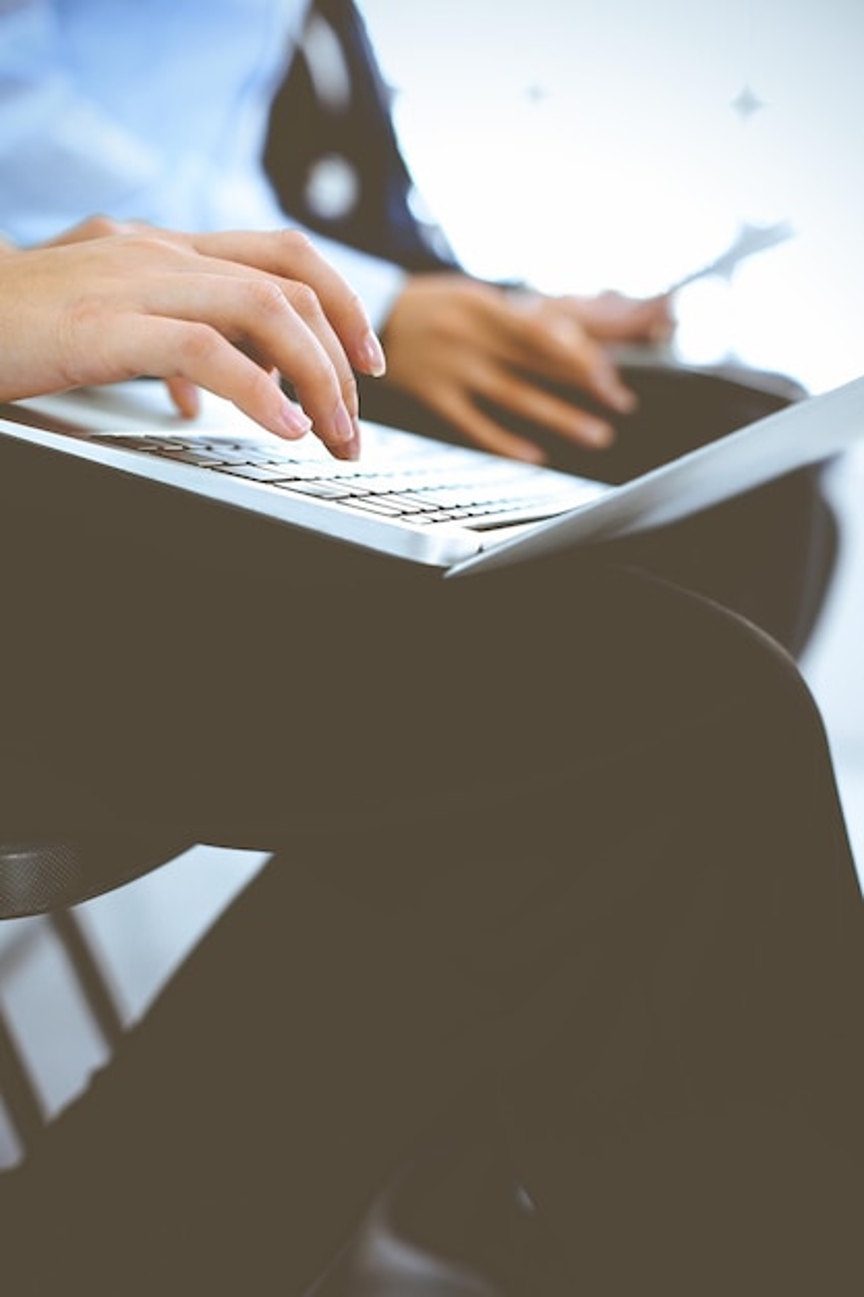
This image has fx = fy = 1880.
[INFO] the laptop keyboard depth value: 0.75 meters
